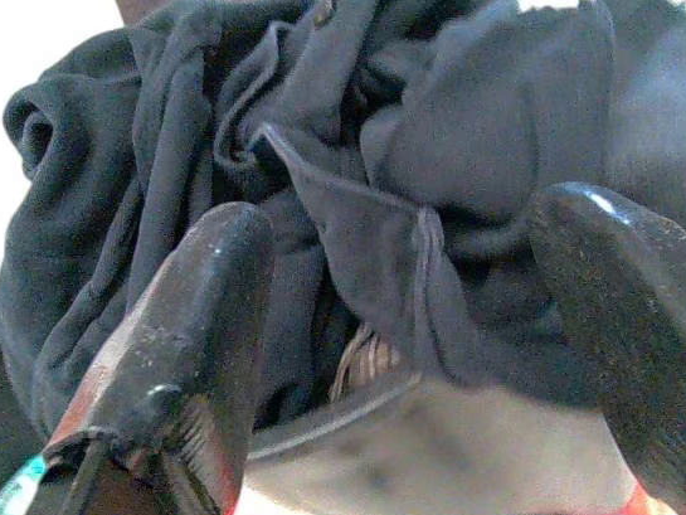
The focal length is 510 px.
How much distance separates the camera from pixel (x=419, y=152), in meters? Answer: 0.13 meters
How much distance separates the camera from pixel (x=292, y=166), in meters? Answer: 0.14 meters
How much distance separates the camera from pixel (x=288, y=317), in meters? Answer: 0.15 meters
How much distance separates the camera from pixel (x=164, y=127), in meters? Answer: 0.16 meters
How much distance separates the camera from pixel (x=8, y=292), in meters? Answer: 0.18 meters
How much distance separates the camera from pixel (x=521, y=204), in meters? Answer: 0.12 meters
